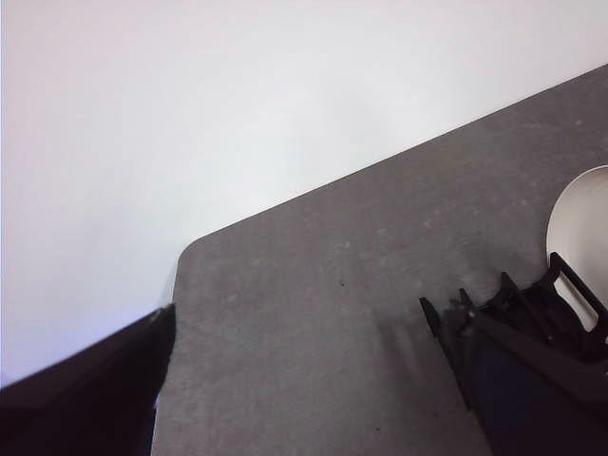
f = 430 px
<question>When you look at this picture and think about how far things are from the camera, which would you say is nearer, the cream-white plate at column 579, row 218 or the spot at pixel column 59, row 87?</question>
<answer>The cream-white plate at column 579, row 218.</answer>
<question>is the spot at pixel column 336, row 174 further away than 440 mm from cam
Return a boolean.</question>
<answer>true</answer>
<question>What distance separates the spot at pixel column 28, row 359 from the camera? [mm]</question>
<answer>1116 mm or so.</answer>
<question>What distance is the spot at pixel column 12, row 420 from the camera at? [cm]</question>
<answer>About 6.9 cm.</answer>
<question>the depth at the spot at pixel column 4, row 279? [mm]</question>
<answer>Close to 963 mm.</answer>
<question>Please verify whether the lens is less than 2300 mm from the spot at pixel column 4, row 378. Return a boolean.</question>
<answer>true</answer>
